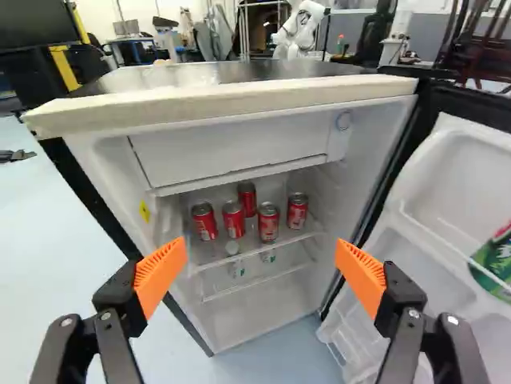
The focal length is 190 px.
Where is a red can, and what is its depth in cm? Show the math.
Pixel: (203, 214)
Edge pixels: (200, 203), (209, 240)
Apparent span = √((209 − 200)² + (240 − 203)²) = 38 px
Physical span ≈ 10.7 cm
Distance = focal length × physical span ÷ apparent span = 190 × 10.7 ÷ 38 = 53.5 cm
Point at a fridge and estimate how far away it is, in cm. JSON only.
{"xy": [396, 162], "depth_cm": 32.5}
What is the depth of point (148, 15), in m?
4.624
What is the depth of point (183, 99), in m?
0.179
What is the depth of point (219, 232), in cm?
59.4
